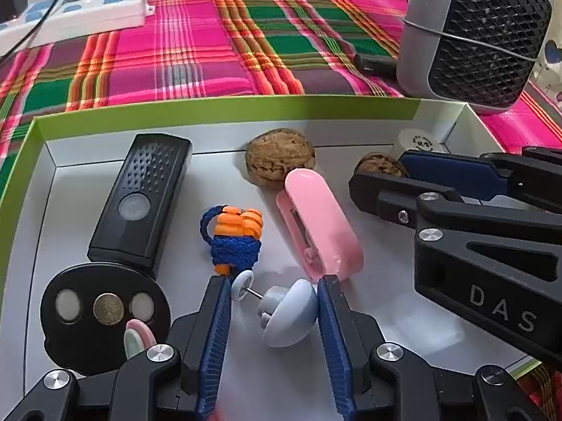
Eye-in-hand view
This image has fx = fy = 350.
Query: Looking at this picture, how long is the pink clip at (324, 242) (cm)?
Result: Approximately 4.7 cm
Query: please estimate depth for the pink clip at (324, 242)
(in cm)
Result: Approximately 12.7 cm
